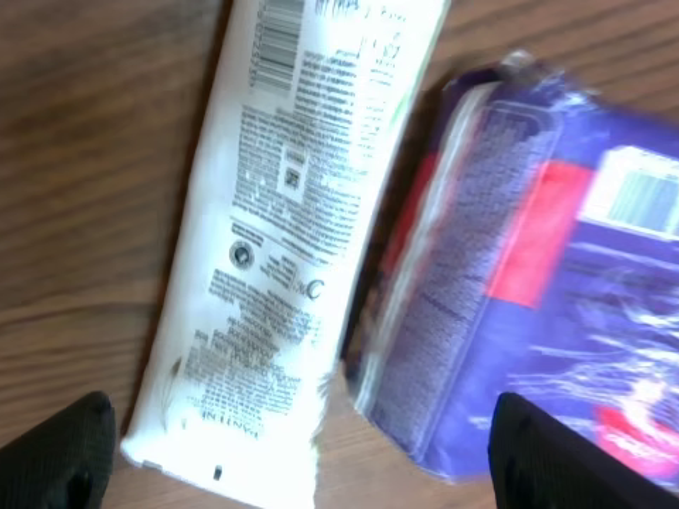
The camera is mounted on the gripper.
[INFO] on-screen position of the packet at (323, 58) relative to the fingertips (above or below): above
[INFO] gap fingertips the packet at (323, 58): 8 cm
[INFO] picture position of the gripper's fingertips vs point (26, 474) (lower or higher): higher
